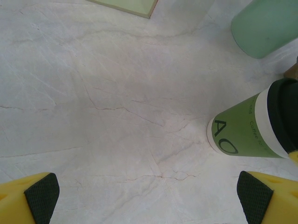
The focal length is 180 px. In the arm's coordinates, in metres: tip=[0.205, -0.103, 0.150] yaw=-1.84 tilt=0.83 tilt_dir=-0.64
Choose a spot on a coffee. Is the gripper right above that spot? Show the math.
Coffee: at (247, 131)
Going straight down, the gripper lands at: (104, 175)
Gap right in the image ≈ 0.137 m
Gap up in the image ≈ 0.045 m
Image right, in the arm's axes = (cos(yaw), sin(yaw)) = (cos(-1.84), sin(-1.84)) = (-0.266, -0.964)
Image up, in the arm's axes = (-sin(yaw), cos(yaw)) = (0.964, -0.266)
Move = gap right × image right + gap up × image up = 0.137 × (-0.266, -0.964) + 0.045 × (0.964, -0.266) = (0.007, -0.144) m
Target = tip + move = (0.205, -0.103) + (0.007, -0.144) = (0.212, -0.247) m
Distance to move = √(0.007² + (-0.144)²) = 0.144 m
Lined up (within 0.02 m)? 0.144 ≥ 0.02, so no
